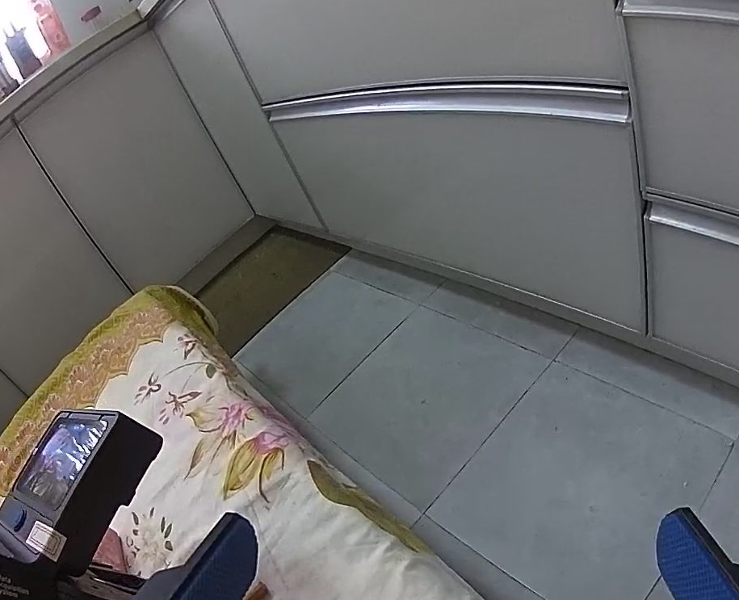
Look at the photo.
Question: Depth reading at the tiled floor at x=548, y=410? A rough figure will do.
Answer: approx. 0.65 metres

Question: Tell me how far into the scene point x=102, y=301 sits, measured from the camera. A rough figure will do.
Answer: approx. 1.18 metres

Question: Which is the more faraway one, point x=706, y=277 or point x=572, y=274?
Answer: point x=572, y=274

Question: How far is point x=640, y=44 from me, looking through this camera? A rough figure will do.
Answer: approx. 0.34 metres

Question: Measure point x=572, y=274 to the tiled floor at x=548, y=410, straight line. A rough figure will do.
Answer: approx. 0.19 metres

Question: If I'm looking through this camera, how far away is point x=178, y=204? A rough figure will do.
Answer: approx. 1.25 metres

